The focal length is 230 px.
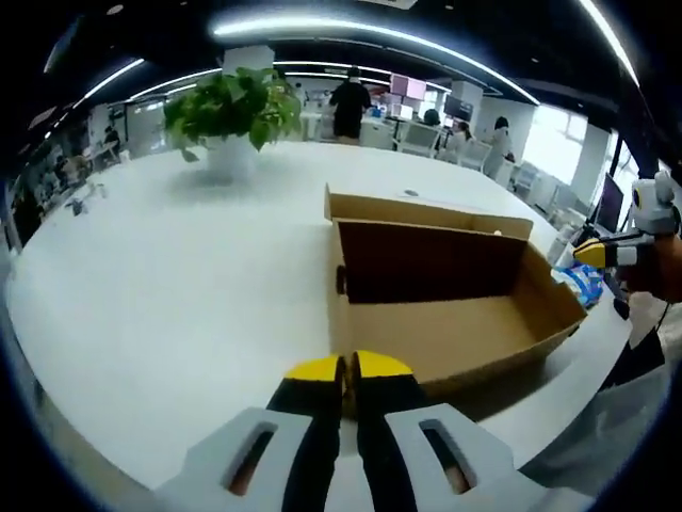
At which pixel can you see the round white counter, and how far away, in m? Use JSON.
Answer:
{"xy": [160, 288], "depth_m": 0.214}

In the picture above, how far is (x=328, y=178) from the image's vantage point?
1.872ft

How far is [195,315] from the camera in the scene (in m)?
0.200

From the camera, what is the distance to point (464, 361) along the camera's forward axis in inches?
7.43

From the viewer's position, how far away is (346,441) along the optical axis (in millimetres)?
132

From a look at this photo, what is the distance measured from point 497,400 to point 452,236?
0.620ft

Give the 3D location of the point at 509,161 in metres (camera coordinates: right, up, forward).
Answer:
(2.915, 1.676, 3.056)

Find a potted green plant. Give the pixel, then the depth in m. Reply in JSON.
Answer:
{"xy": [229, 112], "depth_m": 0.350}

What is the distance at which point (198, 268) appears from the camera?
0.256 metres

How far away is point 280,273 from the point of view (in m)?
0.273

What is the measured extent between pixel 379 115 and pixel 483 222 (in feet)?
17.837

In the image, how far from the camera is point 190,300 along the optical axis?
213 millimetres

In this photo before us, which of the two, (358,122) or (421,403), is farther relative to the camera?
(358,122)

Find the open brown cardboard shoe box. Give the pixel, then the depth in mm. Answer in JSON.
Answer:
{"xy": [448, 330], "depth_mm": 223}

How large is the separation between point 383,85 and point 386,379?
22.375 ft

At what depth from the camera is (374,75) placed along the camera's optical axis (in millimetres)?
4683

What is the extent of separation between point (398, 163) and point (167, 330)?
2.848 ft

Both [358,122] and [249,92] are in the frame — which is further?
[358,122]

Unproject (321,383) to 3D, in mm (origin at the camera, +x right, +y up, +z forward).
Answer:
(-12, -53, 81)

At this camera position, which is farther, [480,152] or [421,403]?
[480,152]
